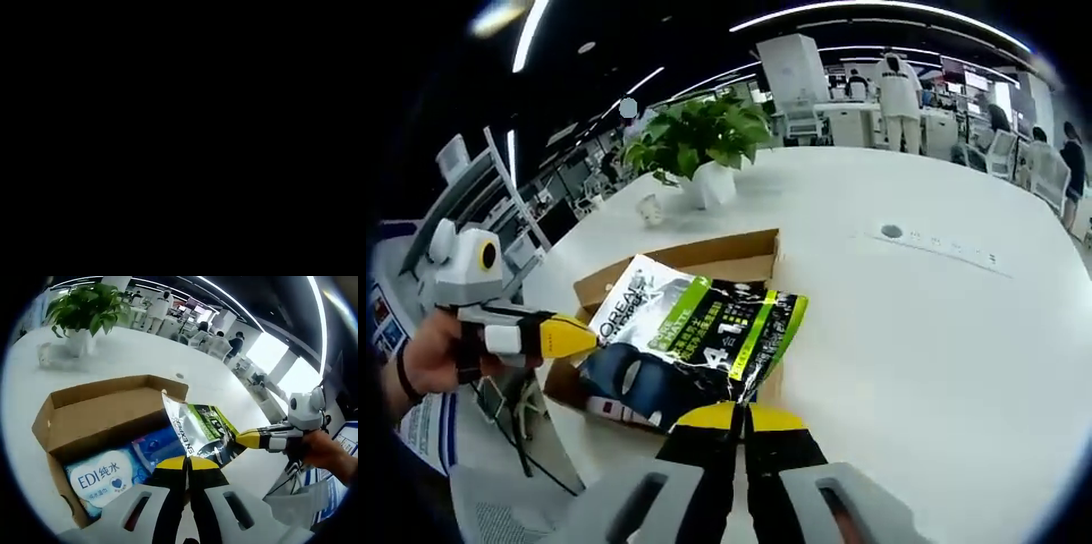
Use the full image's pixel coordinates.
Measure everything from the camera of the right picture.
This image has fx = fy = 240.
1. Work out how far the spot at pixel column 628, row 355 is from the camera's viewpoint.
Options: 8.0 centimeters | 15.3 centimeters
15.3 centimeters
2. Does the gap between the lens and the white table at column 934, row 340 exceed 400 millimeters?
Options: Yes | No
No
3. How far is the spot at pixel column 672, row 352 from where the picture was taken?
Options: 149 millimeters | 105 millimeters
149 millimeters
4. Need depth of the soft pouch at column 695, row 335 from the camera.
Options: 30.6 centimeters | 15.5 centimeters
15.5 centimeters
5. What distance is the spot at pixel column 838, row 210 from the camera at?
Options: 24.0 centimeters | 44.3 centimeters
44.3 centimeters
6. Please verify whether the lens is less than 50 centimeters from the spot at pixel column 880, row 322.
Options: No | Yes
Yes
